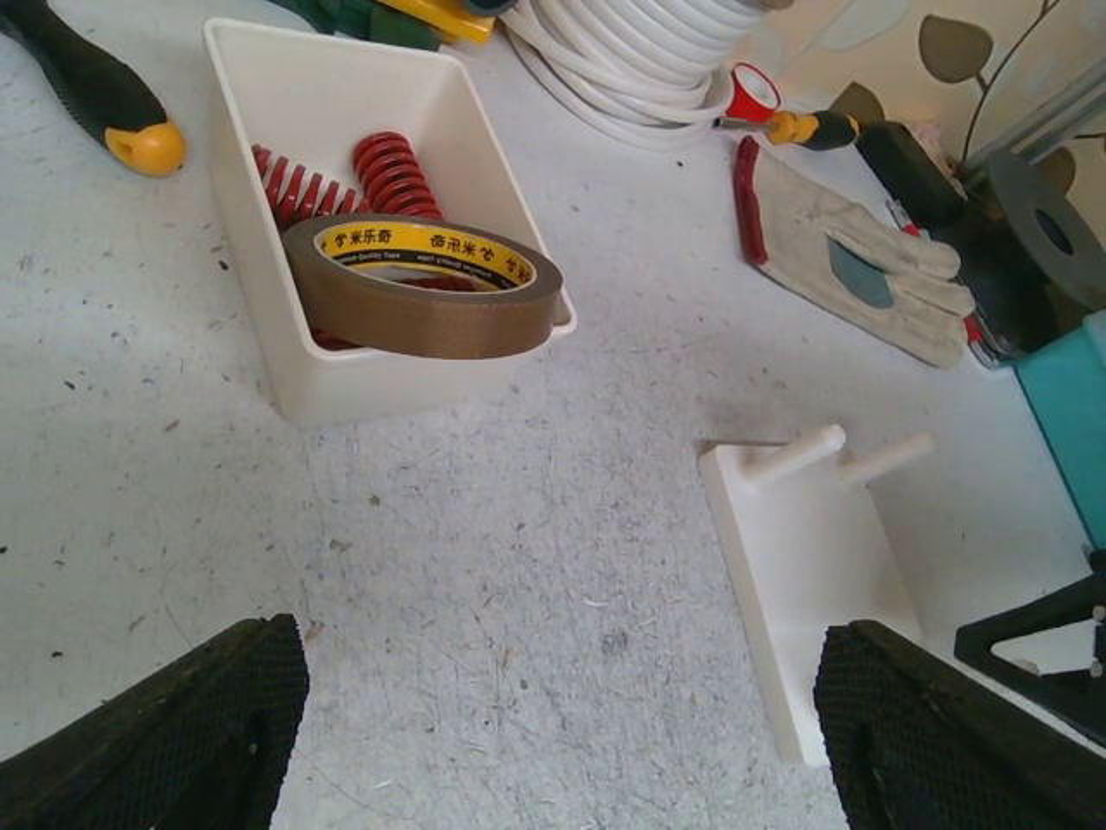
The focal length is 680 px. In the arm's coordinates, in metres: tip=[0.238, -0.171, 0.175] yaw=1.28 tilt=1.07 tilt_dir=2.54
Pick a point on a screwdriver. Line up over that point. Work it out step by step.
Screwdriver: at (97, 87)
Going straight down, the gripper lands at: (321, 753)
Offset right in the picture ≈ -0.134 m
Offset up in the picture ≈ 0.224 m
Picture right, in the arm's axes = (cos(yaw), sin(yaw)) = (cos(1.28), sin(1.28)) = (0.287, 0.958)
Picture up, in the arm's axes = (-sin(yaw), cos(yaw)) = (-0.958, 0.287)
Move = offset right × picture right + offset up × picture up = -0.134 × (0.287, 0.958) + 0.224 × (-0.958, 0.287) = (-0.253, -0.064) m
Goal = tip + move = (0.238, -0.171) + (-0.253, -0.064) = (-0.015, -0.235) m
Length of the move = √((-0.253)² + (-0.064)²) = 0.261 m
Already lined up (within 0.02 m)? 0.261 ≥ 0.02, so no
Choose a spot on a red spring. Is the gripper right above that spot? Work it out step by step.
Red spring: at (386, 163)
Going straight down, the gripper lands at: (321, 753)
Offset right in the picture ≈ -0.023 m (as if seen from straight overhead; perspective puts the point's pixel right of the landing spot)
Offset up in the picture ≈ 0.242 m
Picture right, in the arm's axes = (cos(yaw), sin(yaw)) = (cos(1.28), sin(1.28)) = (0.287, 0.958)
Picture up, in the arm's axes = (-sin(yaw), cos(yaw)) = (-0.958, 0.287)
Move = offset right × picture right + offset up × picture up = -0.023 × (0.287, 0.958) + 0.242 × (-0.958, 0.287) = (-0.238, 0.047) m
Goal = tip + move = (0.238, -0.171) + (-0.238, 0.047) = (0.000, -0.124) m
Length of the move = √((-0.238)² + 0.047²) = 0.243 m
Lined up (within 0.02 m)? 0.243 ≥ 0.02, so no
